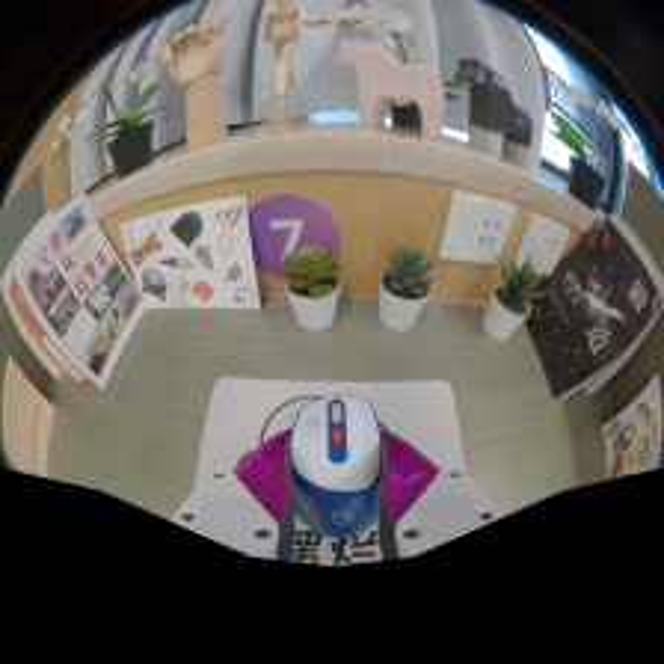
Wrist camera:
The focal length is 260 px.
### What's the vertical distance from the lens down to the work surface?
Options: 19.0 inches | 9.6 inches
9.6 inches

